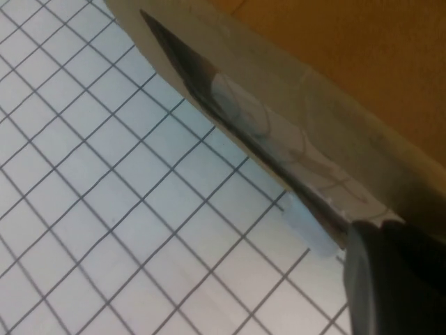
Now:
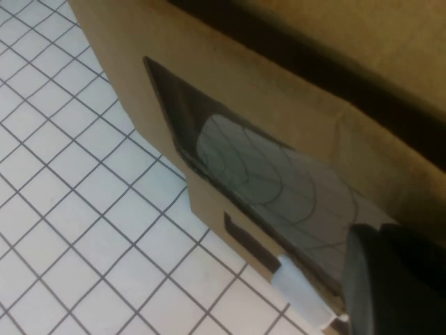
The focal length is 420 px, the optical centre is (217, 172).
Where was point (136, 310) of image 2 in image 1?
[237, 170]
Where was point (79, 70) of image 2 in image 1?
out of view
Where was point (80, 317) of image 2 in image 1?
[185, 175]
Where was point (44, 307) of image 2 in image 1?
[151, 166]
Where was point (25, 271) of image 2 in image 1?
[130, 137]
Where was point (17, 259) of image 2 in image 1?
[121, 127]
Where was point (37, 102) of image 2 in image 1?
out of view
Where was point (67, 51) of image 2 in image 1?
out of view
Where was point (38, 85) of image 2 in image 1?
out of view
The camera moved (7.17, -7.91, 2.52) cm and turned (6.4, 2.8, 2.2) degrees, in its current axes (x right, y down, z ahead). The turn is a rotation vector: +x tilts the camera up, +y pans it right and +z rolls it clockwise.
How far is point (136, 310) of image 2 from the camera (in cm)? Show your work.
Match in image 1: (237, 170)
Lens distortion: small
Without the rotation = (237, 170) rotated by (-6.4, -2.8, -2.2) degrees = (217, 217)
Disparity in y = 217 - 310 = -93 px
Pixels from centre = 217 - 172 = 45 px
Depth = (focal length · move down - pixels from centre · move ahead) / disparity = (420 · (-7.91) - 45 · 2.52) / (-93) = (-3322.2 - 113.4) / (-93) = -3435.6 / (-93) = 36.9 cm
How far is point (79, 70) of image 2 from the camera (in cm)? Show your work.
Match in image 1: out of view, so can't triangulate
Depth by eye ≈ 53.1 cm
